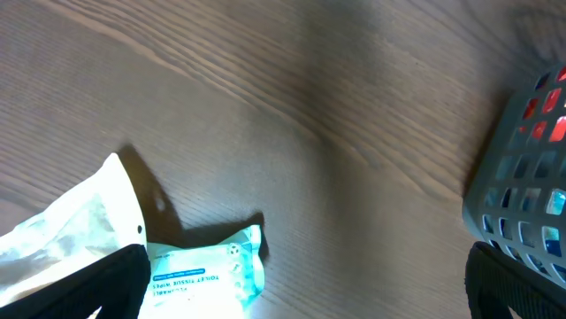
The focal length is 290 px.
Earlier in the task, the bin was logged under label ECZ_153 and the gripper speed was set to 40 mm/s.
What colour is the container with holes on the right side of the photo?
The container with holes is dark grey.
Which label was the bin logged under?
ECZ_153
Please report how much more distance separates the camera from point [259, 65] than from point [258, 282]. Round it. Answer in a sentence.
It's 0.05 meters farther away.
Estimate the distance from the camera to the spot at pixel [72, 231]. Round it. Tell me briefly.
Looks like 0.27 meters.
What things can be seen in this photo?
A grey basket with holes, a crumpled white and teal item, a wood-grain surface and dark gripper fingers
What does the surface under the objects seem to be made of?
Wood, or something with a wood-grain look
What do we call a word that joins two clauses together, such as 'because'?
A word that joins two clauses is called a conjunction.
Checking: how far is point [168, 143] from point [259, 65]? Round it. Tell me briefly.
Straight line: 0.13 meters.
